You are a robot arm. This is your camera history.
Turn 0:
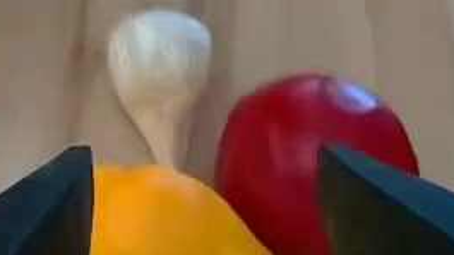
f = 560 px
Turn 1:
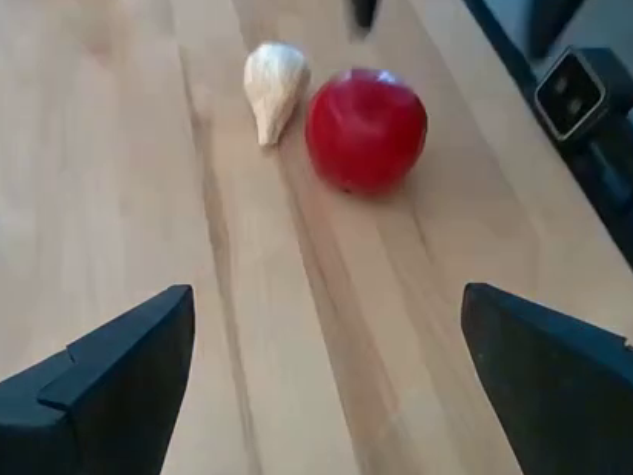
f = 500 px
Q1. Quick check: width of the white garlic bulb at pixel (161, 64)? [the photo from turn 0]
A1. Around 3.6 centimeters across.

